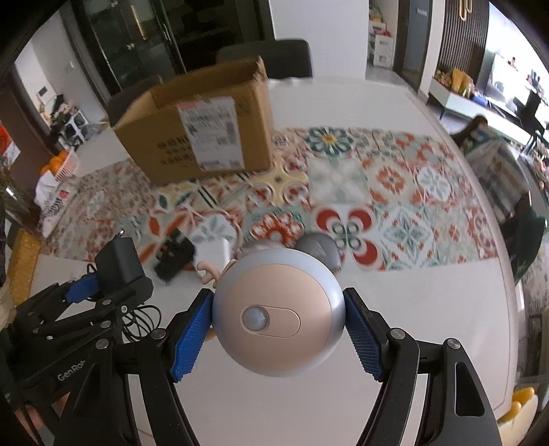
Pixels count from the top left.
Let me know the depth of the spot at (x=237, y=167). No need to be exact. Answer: 13 inches
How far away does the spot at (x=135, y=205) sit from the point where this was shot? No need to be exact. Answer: 14 inches
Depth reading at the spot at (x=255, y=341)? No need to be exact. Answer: 4 inches
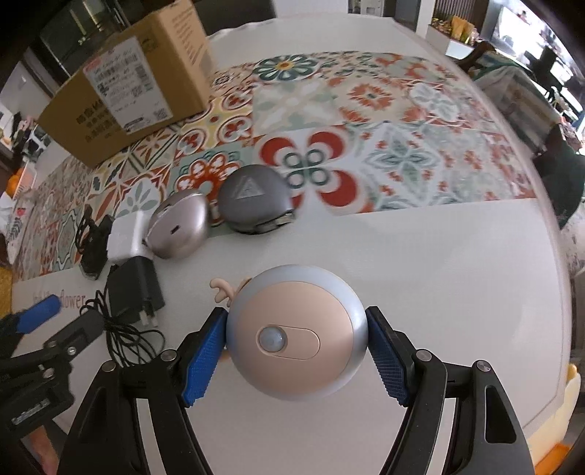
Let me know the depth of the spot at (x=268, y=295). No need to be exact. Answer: 4 inches
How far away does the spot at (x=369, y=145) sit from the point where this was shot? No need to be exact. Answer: 7 inches
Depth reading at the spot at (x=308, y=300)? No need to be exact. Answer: 4 inches
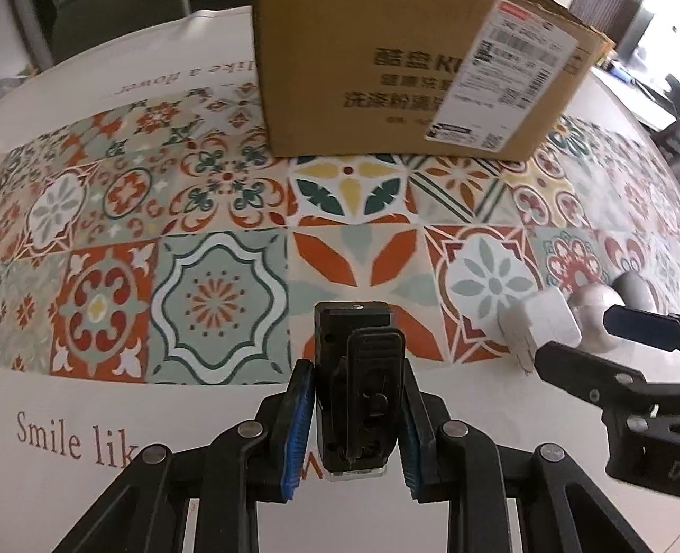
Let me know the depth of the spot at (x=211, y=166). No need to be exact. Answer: 9 inches
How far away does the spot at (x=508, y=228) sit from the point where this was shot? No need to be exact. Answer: 9 inches
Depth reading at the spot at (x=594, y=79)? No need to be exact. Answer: 17 inches
